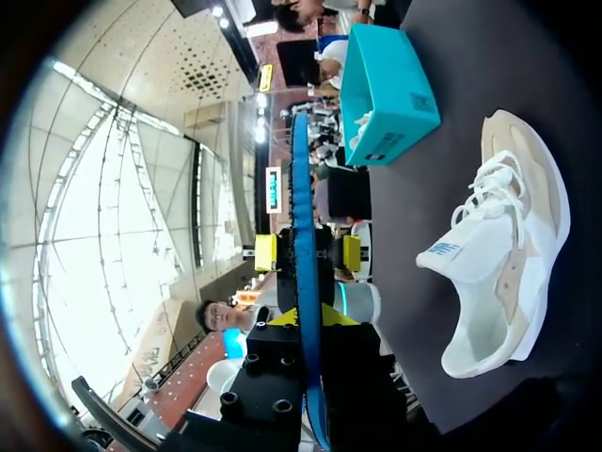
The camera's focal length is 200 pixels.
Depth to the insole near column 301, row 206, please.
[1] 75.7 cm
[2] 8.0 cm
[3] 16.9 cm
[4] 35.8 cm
2
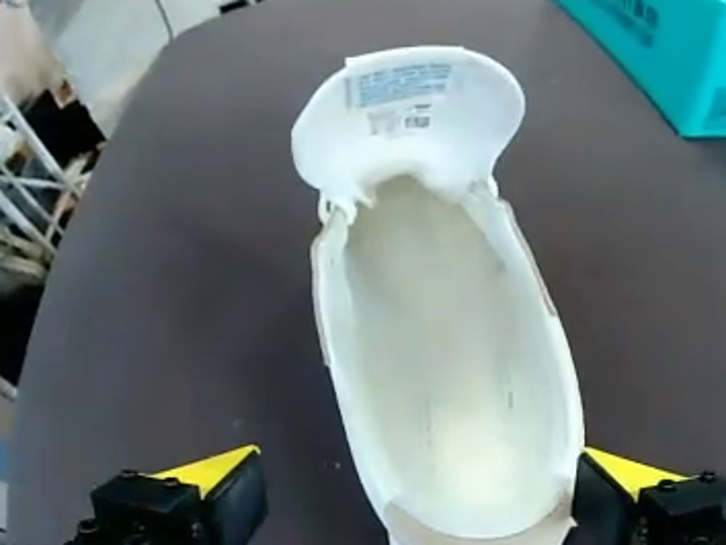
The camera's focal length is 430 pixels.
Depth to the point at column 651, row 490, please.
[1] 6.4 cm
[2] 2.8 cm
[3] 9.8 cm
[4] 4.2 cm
1
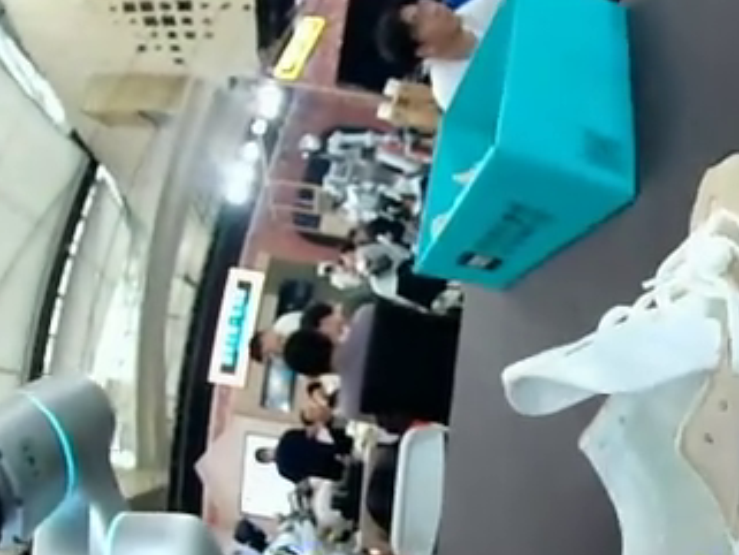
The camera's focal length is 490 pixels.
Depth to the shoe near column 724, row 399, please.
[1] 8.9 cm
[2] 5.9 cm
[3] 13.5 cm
3
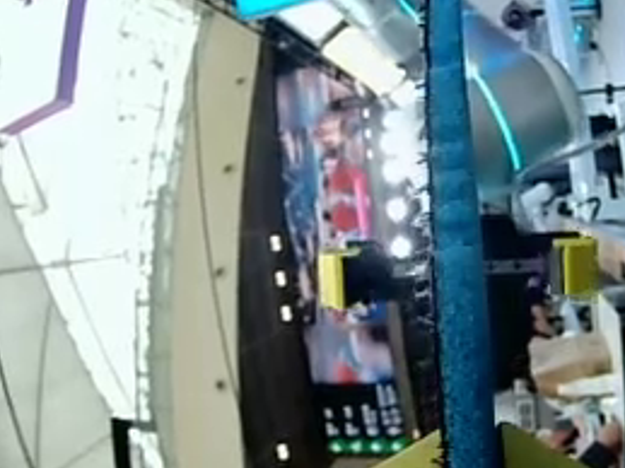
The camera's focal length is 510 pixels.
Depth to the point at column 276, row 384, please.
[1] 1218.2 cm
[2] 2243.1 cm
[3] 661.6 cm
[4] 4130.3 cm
3
